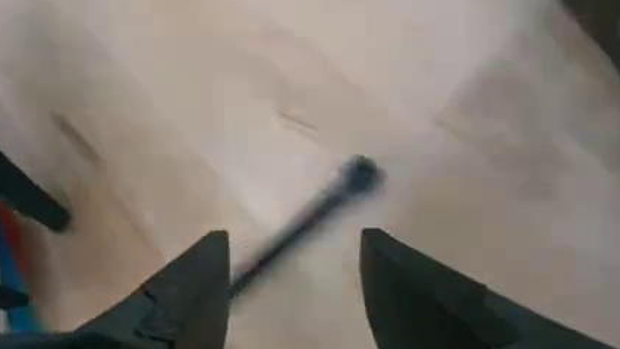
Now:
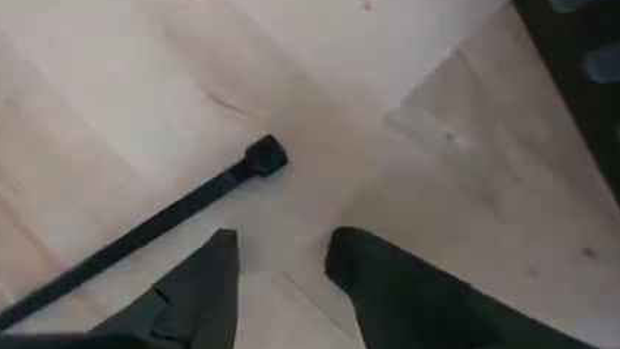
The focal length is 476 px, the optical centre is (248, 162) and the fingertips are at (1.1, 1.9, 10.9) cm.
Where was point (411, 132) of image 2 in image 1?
[459, 131]
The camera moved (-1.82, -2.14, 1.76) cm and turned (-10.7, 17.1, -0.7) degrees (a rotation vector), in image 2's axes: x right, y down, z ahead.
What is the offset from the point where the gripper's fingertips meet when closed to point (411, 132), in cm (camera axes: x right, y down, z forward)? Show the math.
In image 1: (459, 131)
Lens distortion: small
Corrected for the turn = (459, 131) rotated by (10.7, -17.1, 0.7) degrees = (309, 47)
Parallax in x = 309 − 411 = -102 px
Pixels from centre = 309 − 248 = 61 px
Depth = (focal length × move right − pixels from centre × move ahead) ÷ parallax = (476 × (-1.82) − 61 × 1.76) ÷ (-102) = (-866.32 − 107.36) ÷ (-102) = -973.68 ÷ (-102) = 9.5 cm
Right of the camera = (x − centre x) × depth ÷ focal length = (411 − 248) × 9.5 ÷ 476 = 3.3 cm
Down from the camera = (y − centre y) × depth ÷ focal length = (132 − 162) × 9.5 ÷ 476 = -0.6 cm
Offset = (right, down, depth) − fingertips = (3.3, -0.6, 9.5) − (1.1, 1.9, 10.9) = (2.2, -2.5, -1.4) cm
If I closed now, would that point be between the fingertips? no
